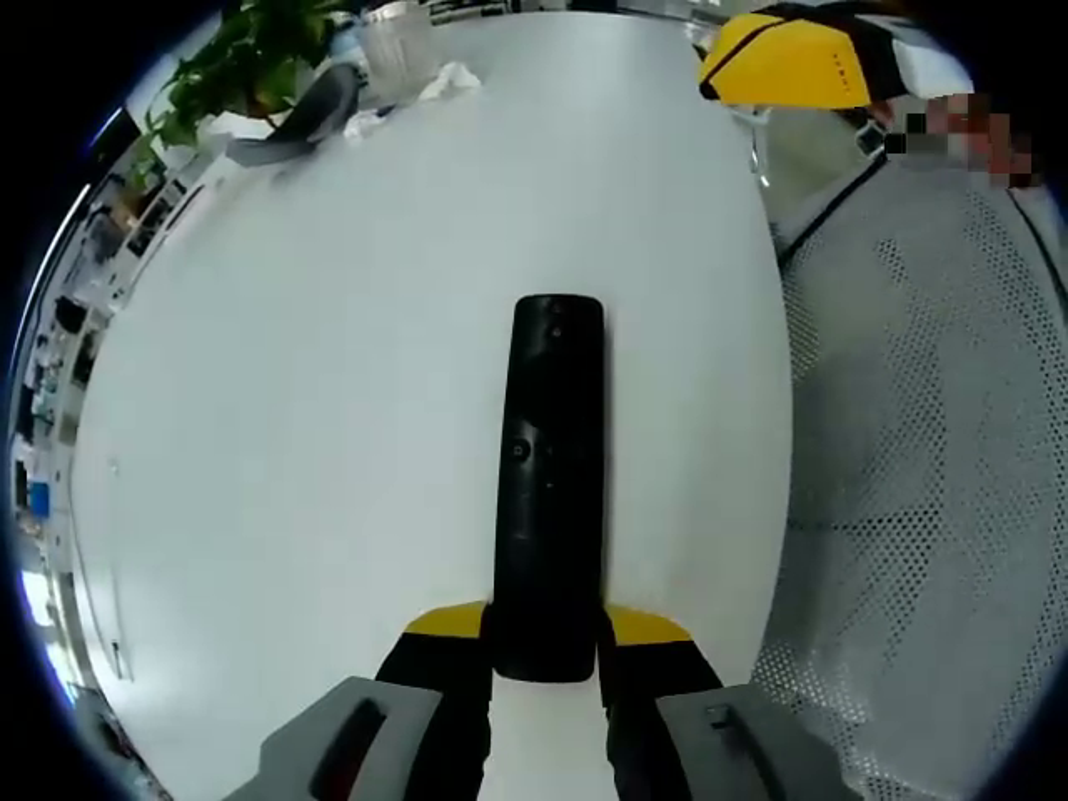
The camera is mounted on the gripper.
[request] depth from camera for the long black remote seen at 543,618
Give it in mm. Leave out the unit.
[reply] 102
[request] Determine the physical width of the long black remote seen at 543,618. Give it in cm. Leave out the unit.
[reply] 3.5
